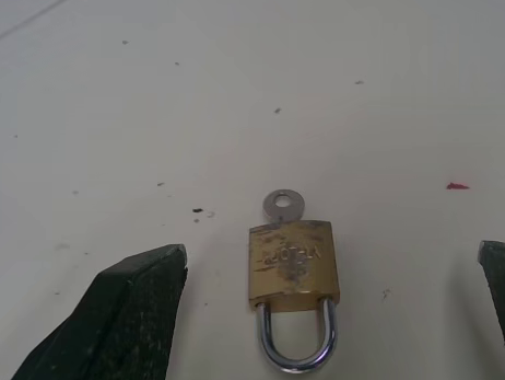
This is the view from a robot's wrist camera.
Q1. How far into the scene is the brass padlock located at x=293, y=276, counting from the camera (cm)? Round it. Tell me briefly.
A1. Depth: 11 cm.

Q2. Measure the width of the brass padlock located at x=293, y=276 from the image. [cm] Round it. Tell me briefly.
A2. I'd put it at 2 cm.

